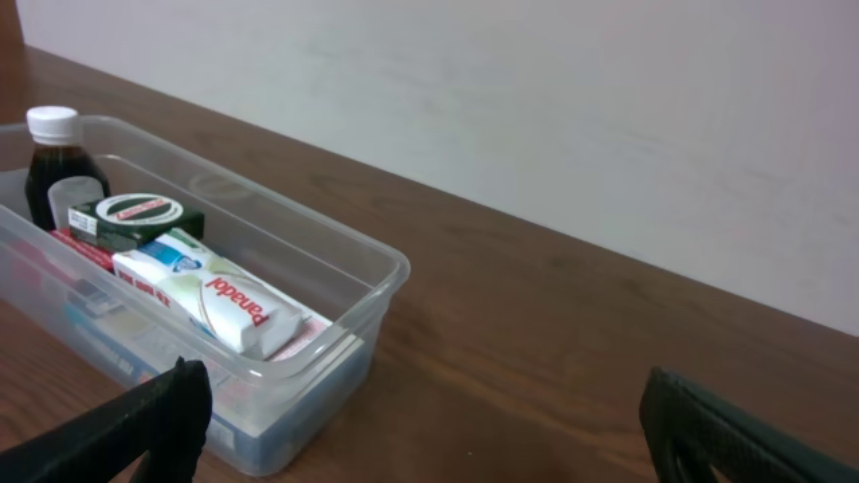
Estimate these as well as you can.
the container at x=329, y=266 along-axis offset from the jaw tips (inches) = 8.2
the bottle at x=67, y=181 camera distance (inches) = 12.7
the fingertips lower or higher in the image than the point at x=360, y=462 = higher
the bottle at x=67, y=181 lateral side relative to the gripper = left
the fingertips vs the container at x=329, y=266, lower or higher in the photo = lower
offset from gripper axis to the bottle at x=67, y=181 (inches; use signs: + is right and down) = (-10.6, 0.9)
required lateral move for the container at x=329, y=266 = left
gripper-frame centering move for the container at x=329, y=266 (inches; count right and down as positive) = (-2.8, 3.1)
